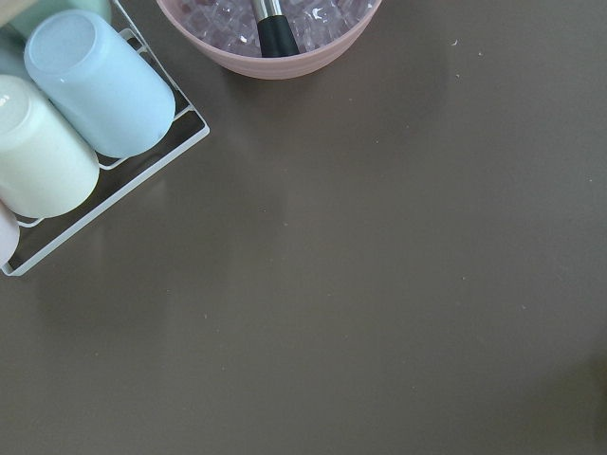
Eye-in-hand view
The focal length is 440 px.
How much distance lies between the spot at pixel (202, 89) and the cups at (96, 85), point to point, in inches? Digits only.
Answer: 6.4
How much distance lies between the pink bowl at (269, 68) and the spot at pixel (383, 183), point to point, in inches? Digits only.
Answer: 5.7
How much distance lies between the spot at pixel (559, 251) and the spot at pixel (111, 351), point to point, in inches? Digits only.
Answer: 16.0
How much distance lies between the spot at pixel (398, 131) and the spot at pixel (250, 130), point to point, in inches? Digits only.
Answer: 5.4
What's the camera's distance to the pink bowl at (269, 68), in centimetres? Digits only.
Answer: 33.1
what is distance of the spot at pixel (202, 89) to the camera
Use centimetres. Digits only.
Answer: 41.9
